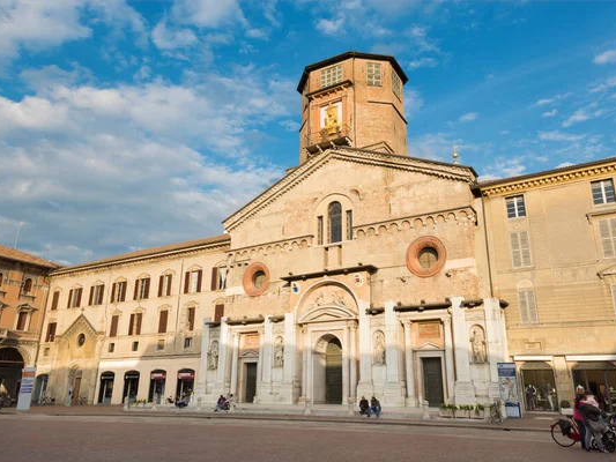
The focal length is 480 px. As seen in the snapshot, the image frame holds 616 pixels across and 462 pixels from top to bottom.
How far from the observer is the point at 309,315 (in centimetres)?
2850

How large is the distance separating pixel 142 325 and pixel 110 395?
6610 millimetres

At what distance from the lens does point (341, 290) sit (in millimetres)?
27922

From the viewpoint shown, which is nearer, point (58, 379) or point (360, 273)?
point (360, 273)

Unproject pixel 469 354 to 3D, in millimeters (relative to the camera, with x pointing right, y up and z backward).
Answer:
(7896, -6003, -23193)

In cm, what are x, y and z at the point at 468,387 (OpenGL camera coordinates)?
(762, -742, -2255)

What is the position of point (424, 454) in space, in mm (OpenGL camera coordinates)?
(2606, -4988, -10637)

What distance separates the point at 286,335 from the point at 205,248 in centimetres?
1268

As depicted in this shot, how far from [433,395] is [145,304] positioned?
2572 cm

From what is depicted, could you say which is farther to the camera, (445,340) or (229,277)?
(229,277)

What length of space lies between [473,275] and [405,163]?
7.77 metres

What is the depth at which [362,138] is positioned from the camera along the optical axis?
3356cm

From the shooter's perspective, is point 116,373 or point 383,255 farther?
point 116,373

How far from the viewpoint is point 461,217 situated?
25.5m

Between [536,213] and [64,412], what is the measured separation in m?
29.2

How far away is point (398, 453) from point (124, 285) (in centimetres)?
3643

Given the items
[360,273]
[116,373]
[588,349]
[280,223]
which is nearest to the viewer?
[588,349]

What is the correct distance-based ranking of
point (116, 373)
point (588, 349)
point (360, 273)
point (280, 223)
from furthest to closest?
point (116, 373) → point (280, 223) → point (360, 273) → point (588, 349)

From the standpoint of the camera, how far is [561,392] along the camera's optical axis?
22.8m

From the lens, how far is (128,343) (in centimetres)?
4016

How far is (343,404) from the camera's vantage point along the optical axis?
25.6 metres

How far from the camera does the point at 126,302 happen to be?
41616mm

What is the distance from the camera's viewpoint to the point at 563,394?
74.6 feet
